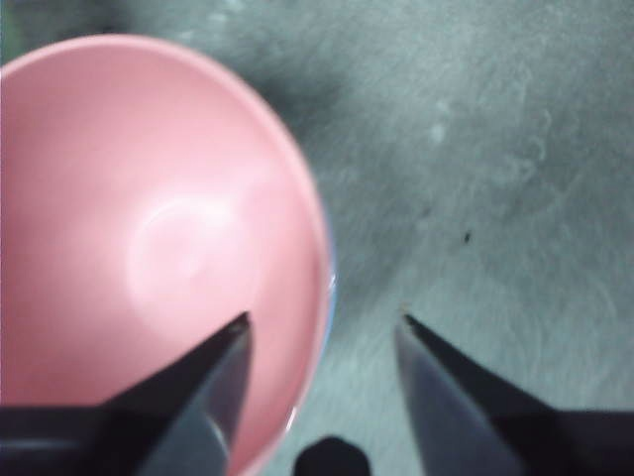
**Question:** Which is nearer to us in this shot, the spot at <168, 120> or the spot at <128, 233>? Use a full sentence.
**Answer:** Out of the spot at <168, 120> and the spot at <128, 233>, closest to the camera is the spot at <168, 120>.

**Question:** I want to know how far the spot at <518, 220> is from the camera. No need to be exact. Use a full sentence.
**Answer:** By my estimate, the spot at <518, 220> is 23 centimeters from the camera.

**Question:** Along the viewing direction, how far away is the spot at <347, 331>? No need to be exact. Use a full sentence.
**Answer:** By my estimate, the spot at <347, 331> is 23 centimeters from the camera.

**Question:** How far is the spot at <327, 76> from me, looking through this camera? No need to be exact. Use a full sentence.
**Answer:** The camera sees the spot at <327, 76> at a depth of 23 centimeters.

**Question:** What's the camera depth reading for the spot at <557, 86>? No need to be exact. Use a full sentence.
**Answer:** The spot at <557, 86> appears at a camera distance of 23 centimeters.

